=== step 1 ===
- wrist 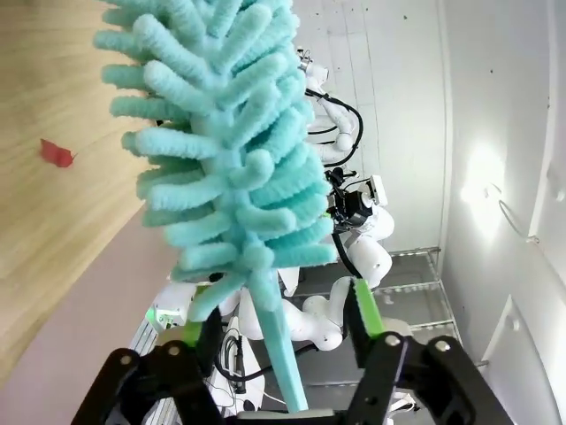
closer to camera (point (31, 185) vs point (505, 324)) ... point (31, 185)
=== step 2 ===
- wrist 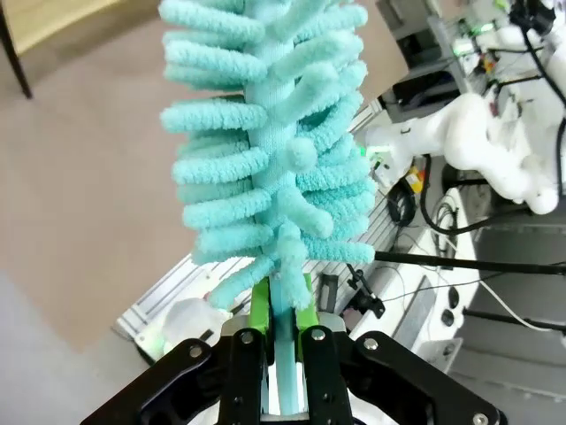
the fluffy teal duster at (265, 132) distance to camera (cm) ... 10
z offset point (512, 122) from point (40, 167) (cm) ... 145
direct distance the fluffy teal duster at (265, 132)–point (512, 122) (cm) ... 250
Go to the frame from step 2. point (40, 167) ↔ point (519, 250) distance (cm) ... 370
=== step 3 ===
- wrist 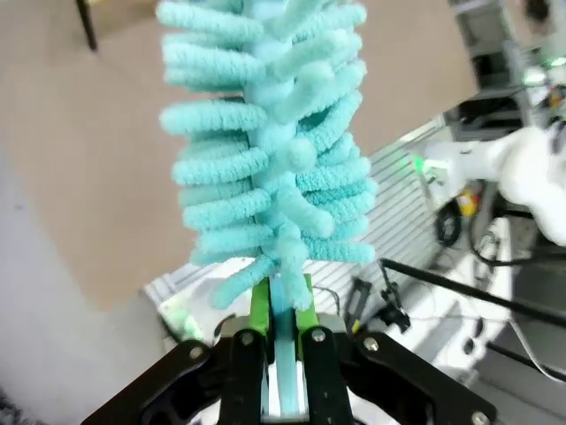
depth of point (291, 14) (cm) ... 8
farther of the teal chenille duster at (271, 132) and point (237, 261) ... point (237, 261)
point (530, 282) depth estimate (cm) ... 267
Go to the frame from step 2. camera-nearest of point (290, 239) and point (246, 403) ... point (246, 403)
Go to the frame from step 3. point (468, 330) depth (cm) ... 109
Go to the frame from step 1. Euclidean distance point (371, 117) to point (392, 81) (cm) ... 45
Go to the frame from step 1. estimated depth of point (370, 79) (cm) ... 303
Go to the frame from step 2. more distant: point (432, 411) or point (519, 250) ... point (519, 250)
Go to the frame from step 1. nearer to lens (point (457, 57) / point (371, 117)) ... point (457, 57)
